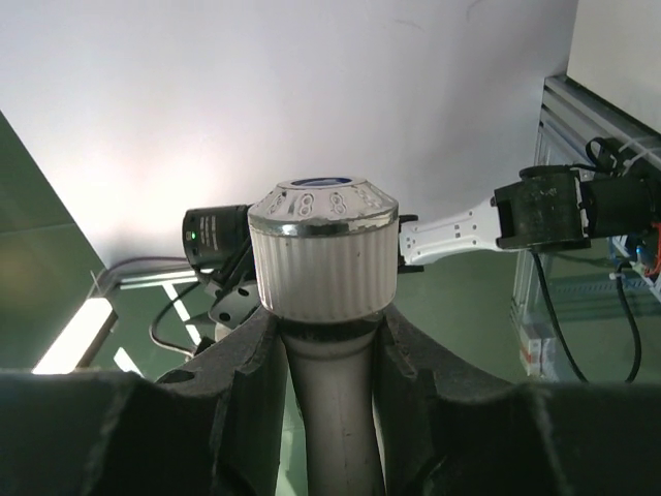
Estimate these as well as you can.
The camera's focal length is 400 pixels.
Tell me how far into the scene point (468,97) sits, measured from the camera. 66.3 centimeters or so.
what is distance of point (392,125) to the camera 69.5 centimeters.
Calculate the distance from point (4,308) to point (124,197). 103.8 centimeters or so.
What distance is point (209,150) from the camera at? It's about 73.0 centimeters away.
